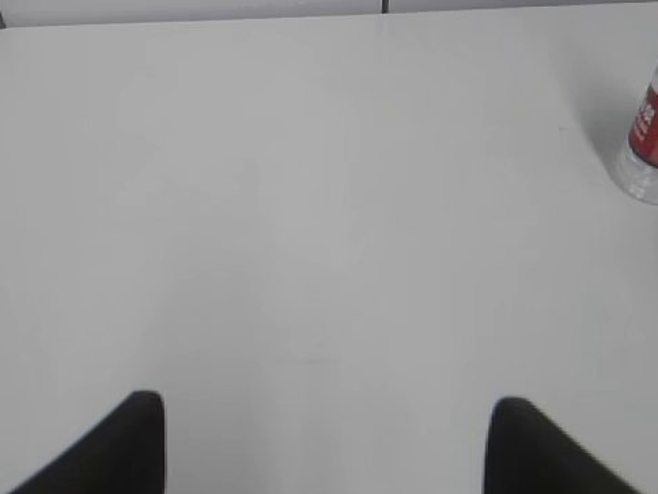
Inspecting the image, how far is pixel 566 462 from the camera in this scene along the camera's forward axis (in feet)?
0.309

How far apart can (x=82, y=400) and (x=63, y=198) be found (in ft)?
0.633

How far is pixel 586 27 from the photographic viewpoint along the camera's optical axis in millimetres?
699

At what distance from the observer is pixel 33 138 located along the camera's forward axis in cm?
58.4

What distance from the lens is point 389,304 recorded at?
45.1 cm

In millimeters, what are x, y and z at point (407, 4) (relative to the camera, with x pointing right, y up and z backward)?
(87, 270, -750)

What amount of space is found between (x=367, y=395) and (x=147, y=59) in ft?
1.440

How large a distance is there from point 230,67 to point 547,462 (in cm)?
61.6

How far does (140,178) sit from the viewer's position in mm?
545

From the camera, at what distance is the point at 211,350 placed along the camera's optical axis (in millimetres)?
427

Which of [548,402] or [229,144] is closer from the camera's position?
[548,402]

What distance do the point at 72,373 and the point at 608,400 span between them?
0.325m

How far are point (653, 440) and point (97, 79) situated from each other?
558 millimetres

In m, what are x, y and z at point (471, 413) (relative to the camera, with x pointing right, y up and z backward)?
(0.084, -0.098, -0.394)

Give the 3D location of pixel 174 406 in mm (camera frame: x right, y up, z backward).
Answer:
(-93, -96, -400)

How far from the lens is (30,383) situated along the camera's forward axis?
0.412 m

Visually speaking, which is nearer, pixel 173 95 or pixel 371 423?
pixel 371 423

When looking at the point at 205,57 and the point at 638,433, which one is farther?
the point at 205,57

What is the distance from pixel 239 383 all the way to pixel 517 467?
0.322 meters

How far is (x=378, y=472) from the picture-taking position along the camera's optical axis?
1.214 ft

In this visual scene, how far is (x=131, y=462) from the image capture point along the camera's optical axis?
3.86 inches
